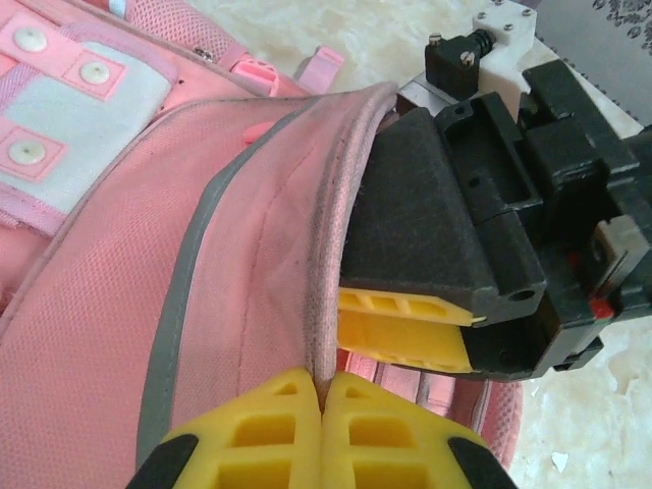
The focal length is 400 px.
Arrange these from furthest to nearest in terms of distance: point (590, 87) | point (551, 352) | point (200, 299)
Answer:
1. point (590, 87)
2. point (200, 299)
3. point (551, 352)

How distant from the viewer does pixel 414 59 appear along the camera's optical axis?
1.392 ft

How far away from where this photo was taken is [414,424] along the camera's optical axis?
0.068 metres

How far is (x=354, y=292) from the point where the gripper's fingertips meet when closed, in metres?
0.028

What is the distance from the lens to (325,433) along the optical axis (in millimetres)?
65

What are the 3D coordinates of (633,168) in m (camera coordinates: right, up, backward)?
(0.072, 0.018, -0.091)

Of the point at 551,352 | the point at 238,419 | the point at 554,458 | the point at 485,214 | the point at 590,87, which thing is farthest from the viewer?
the point at 590,87

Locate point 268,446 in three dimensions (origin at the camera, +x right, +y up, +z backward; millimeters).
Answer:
(-8, -31, -62)

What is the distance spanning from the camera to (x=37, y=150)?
7.34 inches

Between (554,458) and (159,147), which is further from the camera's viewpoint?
(554,458)

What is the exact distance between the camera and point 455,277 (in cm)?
9.0

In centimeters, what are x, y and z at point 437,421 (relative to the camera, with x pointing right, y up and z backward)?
(2.0, -3.0, -6.9)

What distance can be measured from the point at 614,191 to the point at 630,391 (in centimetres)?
33.0

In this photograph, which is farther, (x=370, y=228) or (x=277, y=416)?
(x=370, y=228)

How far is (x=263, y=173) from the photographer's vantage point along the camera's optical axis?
0.547ft

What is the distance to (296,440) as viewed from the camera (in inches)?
2.49

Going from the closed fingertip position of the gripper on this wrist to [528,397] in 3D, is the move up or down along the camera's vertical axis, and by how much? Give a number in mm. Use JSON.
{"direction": "down", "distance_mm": 78}

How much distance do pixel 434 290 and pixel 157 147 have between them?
17.4cm

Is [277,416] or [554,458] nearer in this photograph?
[277,416]

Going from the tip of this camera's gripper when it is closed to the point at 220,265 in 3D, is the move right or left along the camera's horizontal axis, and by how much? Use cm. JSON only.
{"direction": "left", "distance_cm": 3.8}

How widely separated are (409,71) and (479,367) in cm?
35.1

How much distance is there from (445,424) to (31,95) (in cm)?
23.3

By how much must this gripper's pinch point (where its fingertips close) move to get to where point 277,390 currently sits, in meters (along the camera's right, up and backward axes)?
(-0.009, 0.005, 0.013)

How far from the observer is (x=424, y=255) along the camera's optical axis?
0.314ft

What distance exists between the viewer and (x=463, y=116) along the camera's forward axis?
0.380 feet

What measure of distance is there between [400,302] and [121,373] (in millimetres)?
115
